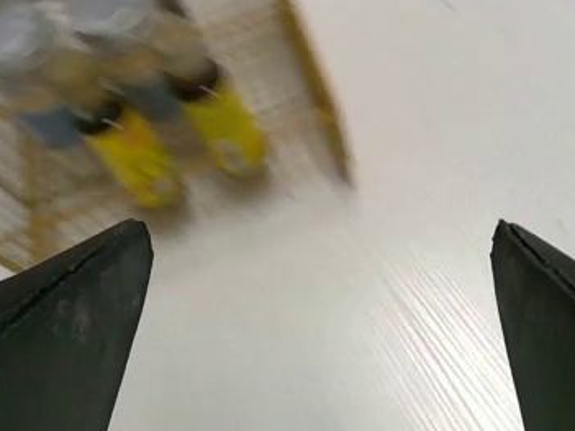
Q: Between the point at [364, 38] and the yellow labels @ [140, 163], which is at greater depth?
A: point at [364, 38]
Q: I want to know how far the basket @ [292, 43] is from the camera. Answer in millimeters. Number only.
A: 598
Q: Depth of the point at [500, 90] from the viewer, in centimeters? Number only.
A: 54.0
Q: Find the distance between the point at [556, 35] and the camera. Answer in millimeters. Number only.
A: 549
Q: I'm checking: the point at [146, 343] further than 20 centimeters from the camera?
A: Yep.
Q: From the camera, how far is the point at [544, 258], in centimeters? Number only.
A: 11.6
